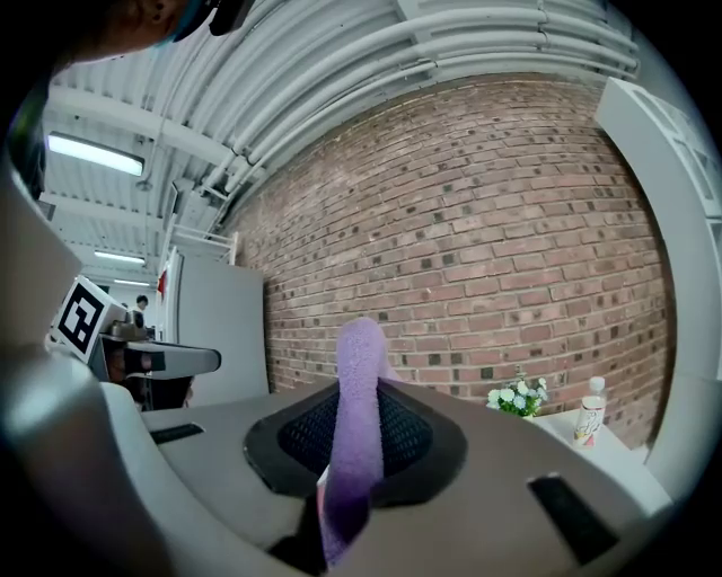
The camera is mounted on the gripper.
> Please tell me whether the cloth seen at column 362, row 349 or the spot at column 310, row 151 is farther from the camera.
The spot at column 310, row 151.
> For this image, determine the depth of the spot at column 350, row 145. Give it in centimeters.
85.7 cm.
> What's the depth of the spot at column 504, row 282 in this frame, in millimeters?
471 mm.
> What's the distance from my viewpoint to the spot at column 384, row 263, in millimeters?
691 mm.
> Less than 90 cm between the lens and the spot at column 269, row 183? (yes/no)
No.
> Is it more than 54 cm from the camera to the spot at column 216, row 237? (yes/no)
Yes.
